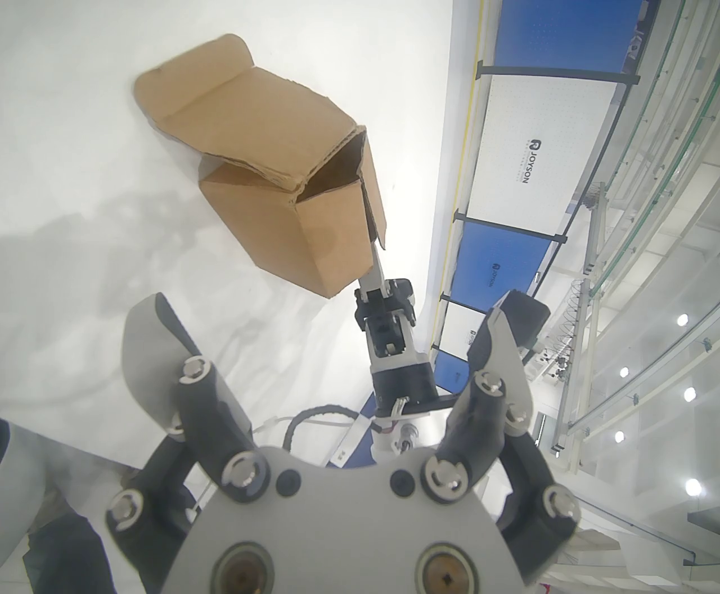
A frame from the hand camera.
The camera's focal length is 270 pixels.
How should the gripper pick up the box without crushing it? Grip it gently by its firm sides rather than by the loose flap, since thin cardboard can bend.
Tell me how far it is between the carton seen at (270,185) and point (465,61). 2.757 meters
I need to know if point (120,409) is closer than 0.3 meters to the camera. yes
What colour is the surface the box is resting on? The surface under the box is white.
Quick one: point (243,16) or point (462,38), which is farther out from the camera? point (462,38)
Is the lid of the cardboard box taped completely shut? No, the box's lid isn't taped shut; it's partly open, with a gap showing.
What's the z-distance of the carton seen at (270,185) from the camera? 0.138 meters
